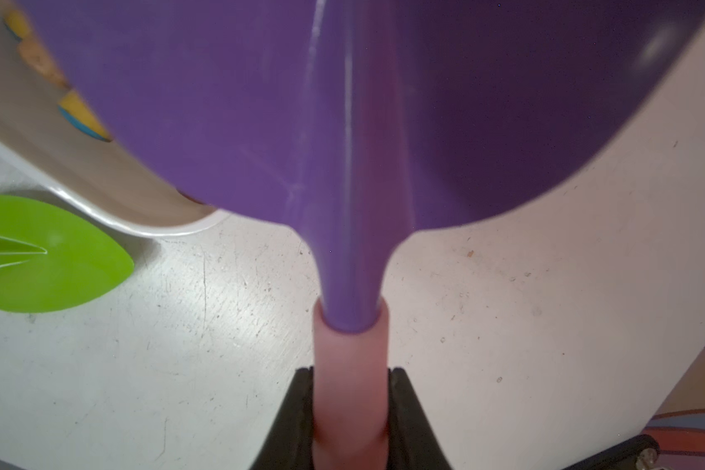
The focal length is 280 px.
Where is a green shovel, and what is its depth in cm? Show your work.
Pixel: (46, 262)
Opposite edges: (51, 205), (51, 311)
Size in pixels = 311 - 205 = 106 px
Real size ≈ 6.6 cm
Distance = focal length · real size / size in pixels = 280 · 6.6 / 106 = 17.4 cm
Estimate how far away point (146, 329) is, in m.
0.206
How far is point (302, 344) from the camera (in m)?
0.230
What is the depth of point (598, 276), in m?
0.279
